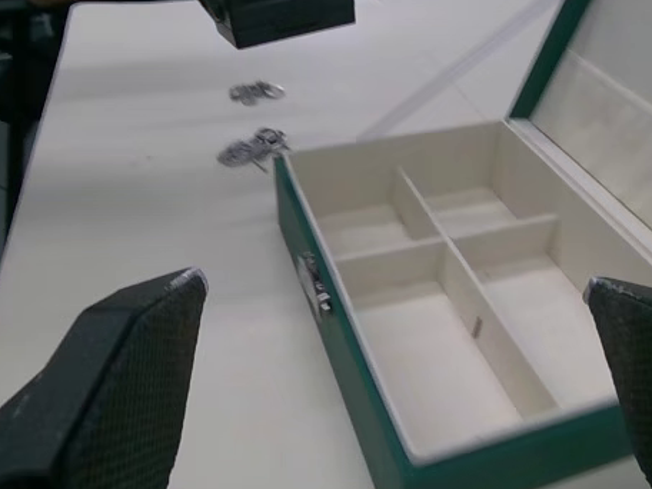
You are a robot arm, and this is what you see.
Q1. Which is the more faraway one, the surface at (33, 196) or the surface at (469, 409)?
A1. surface at (33, 196)

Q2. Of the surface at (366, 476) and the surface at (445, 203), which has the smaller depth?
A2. surface at (366, 476)

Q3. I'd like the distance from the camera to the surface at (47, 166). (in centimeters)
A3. 45.0

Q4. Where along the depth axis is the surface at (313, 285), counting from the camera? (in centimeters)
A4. 27.9

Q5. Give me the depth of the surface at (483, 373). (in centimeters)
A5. 29.7

